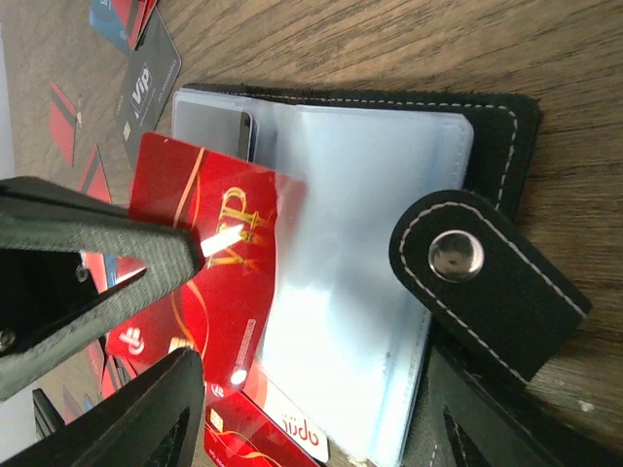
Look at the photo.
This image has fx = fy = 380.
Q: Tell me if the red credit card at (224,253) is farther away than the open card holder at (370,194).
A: yes
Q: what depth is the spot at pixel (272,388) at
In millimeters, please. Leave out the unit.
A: 146
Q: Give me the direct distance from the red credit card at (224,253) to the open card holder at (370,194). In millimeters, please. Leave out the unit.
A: 55
